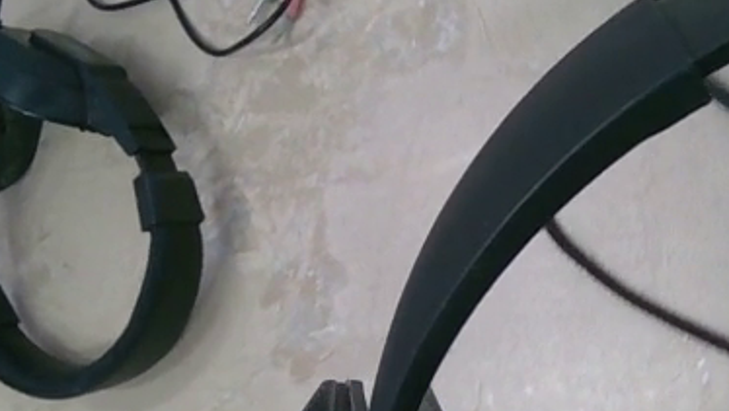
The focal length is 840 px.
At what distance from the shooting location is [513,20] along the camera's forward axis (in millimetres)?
336

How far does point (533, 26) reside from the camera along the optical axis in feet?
1.088

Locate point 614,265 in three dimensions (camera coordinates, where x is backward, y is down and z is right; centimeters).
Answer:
(-30.3, 2.2, 9.3)

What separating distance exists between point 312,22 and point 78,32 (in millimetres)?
157

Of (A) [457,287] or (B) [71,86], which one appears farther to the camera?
(B) [71,86]

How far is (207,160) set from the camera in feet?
1.359

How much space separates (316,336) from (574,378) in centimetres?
11.8

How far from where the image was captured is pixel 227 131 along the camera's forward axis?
41.0cm

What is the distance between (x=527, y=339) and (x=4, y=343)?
0.279 meters

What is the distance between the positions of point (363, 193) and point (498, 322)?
0.083 m

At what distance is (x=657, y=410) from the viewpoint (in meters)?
0.289

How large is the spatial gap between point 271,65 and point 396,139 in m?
0.079

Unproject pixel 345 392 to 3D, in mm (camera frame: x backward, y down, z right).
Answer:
(-132, 30, -3)

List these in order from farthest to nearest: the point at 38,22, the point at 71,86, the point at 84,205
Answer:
the point at 38,22 > the point at 84,205 > the point at 71,86

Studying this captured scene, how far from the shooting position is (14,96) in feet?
1.288

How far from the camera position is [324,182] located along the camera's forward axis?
37.7 centimetres

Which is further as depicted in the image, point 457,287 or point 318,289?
point 318,289

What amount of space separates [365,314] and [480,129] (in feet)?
0.302

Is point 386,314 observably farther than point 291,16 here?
No

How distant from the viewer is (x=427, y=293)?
3.73 inches

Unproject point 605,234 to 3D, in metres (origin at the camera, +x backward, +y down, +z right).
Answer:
(-0.306, 0.011, 0.090)

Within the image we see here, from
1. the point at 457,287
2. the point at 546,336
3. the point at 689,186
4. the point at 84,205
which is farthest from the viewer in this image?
the point at 84,205

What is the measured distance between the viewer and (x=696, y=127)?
29.3cm
